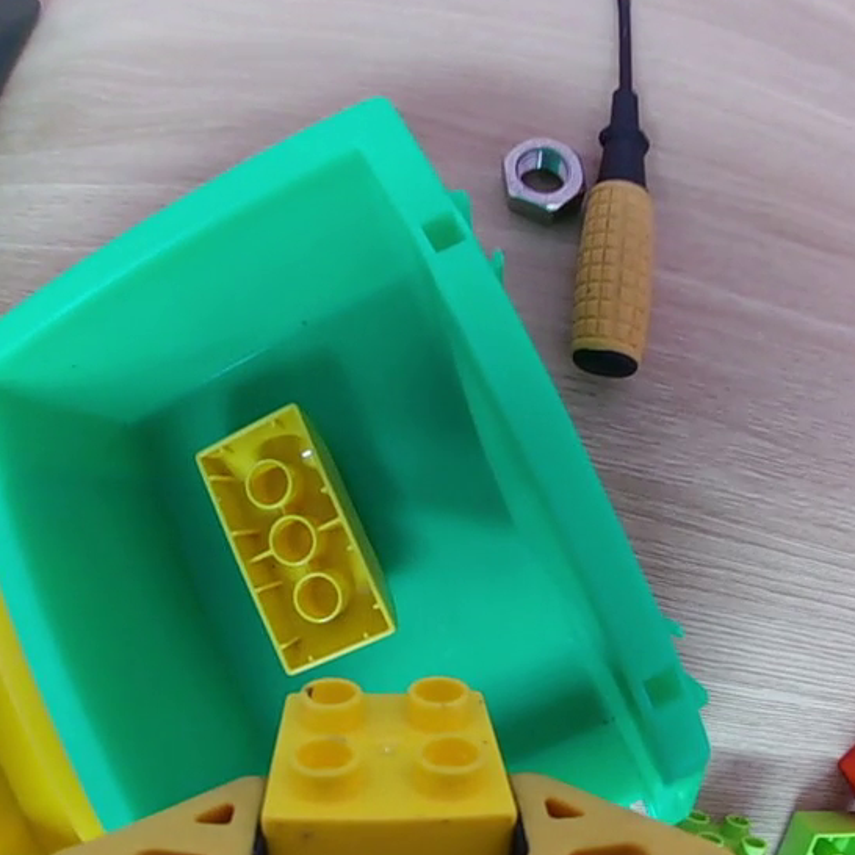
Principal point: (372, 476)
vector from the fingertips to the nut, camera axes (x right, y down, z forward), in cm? (5.0, -14.3, 9.4)
